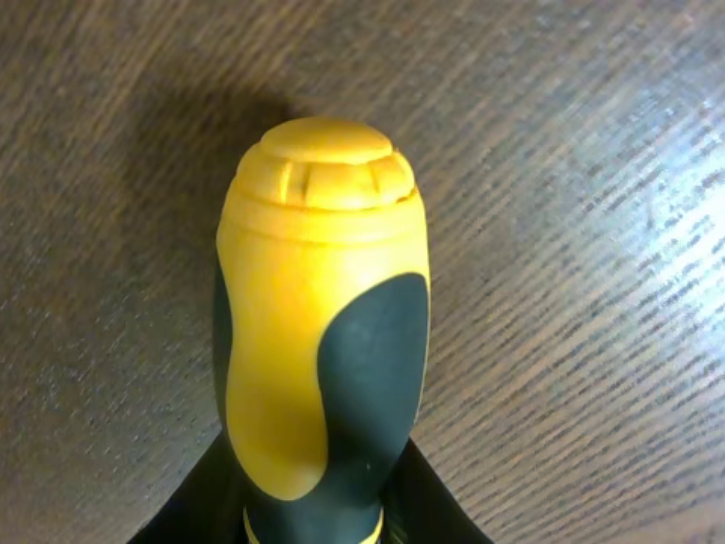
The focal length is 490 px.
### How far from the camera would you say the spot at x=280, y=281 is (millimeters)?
61

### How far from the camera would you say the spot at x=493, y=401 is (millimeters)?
97

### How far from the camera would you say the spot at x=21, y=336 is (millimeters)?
87

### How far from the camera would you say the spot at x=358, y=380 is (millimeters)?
65

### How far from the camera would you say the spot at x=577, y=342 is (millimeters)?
93

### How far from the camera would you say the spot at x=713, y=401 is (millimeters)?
99

